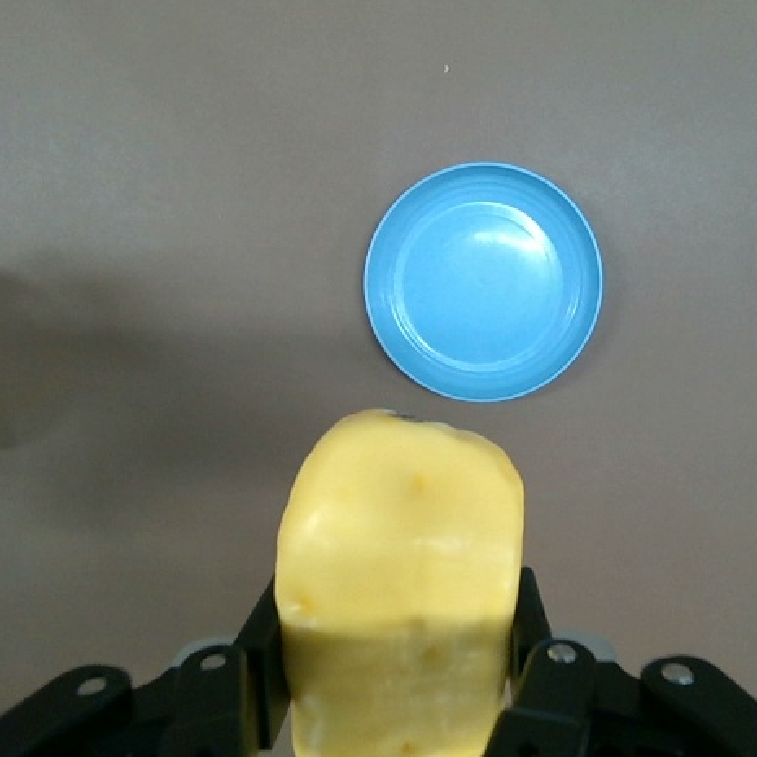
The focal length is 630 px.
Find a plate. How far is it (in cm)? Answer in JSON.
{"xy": [482, 261], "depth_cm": 53.5}
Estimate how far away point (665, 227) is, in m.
0.53
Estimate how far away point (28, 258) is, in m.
0.57
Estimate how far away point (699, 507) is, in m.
0.57
